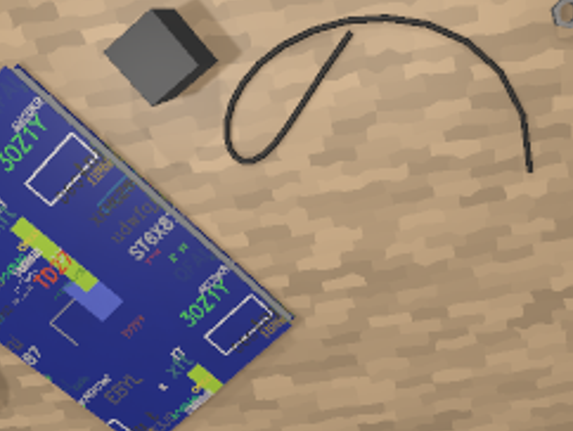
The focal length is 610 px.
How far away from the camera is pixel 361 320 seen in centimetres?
42.8

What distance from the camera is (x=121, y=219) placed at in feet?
1.377

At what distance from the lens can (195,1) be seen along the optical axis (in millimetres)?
382

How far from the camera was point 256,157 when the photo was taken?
0.400 meters

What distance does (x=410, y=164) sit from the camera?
387 millimetres

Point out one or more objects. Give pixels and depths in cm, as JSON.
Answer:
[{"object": "cube", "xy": [159, 55], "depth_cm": 35.8}, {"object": "book", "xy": [76, 264], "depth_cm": 43.6}]

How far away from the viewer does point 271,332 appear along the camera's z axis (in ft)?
1.403

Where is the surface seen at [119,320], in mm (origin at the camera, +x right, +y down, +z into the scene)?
(-111, 73, 445)

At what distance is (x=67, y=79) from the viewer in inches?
16.20

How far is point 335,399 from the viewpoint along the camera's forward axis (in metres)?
0.452
